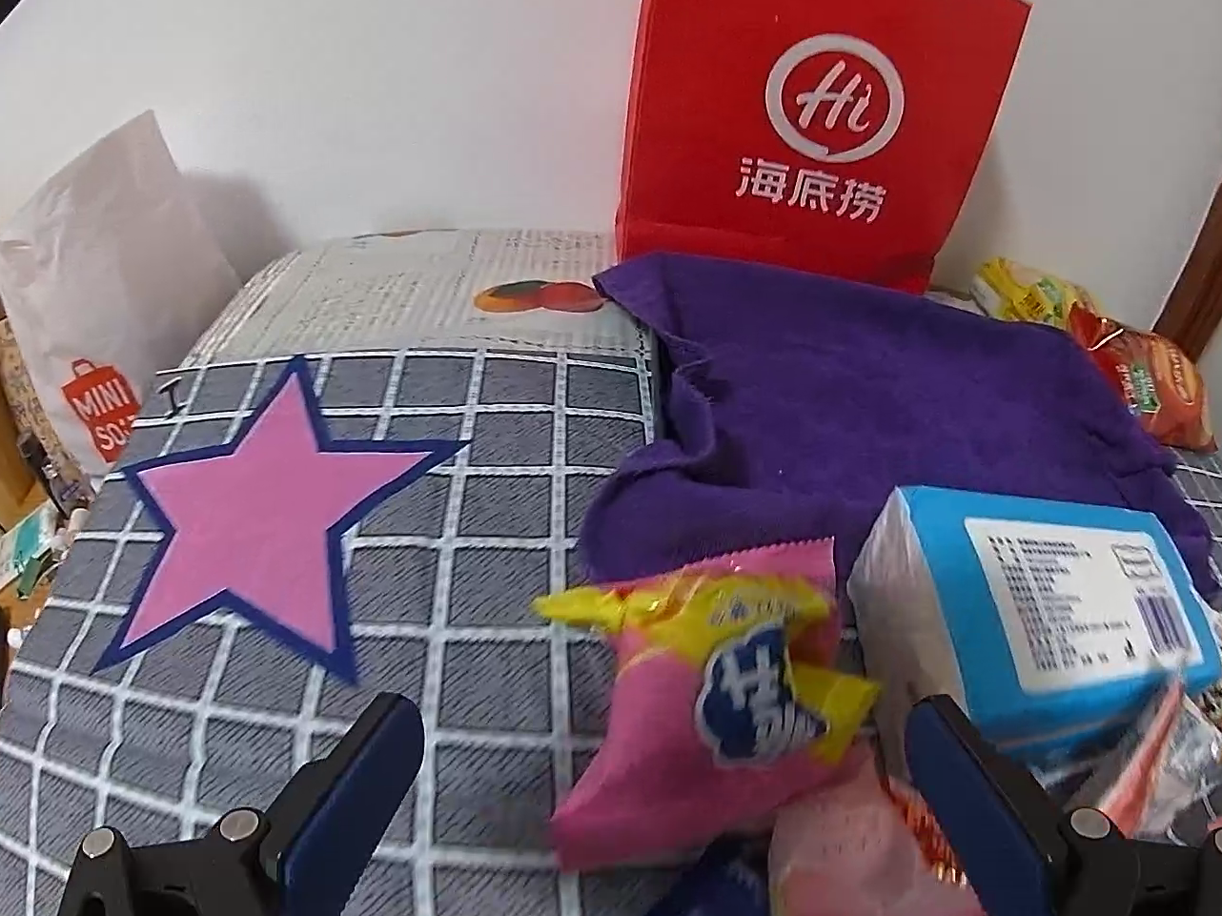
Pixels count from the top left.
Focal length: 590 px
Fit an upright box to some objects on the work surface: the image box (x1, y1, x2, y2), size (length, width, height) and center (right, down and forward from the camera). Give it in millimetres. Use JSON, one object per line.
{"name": "pink snack bag", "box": [535, 539, 877, 871], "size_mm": [97, 83, 63], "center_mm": [28, 62, 147]}

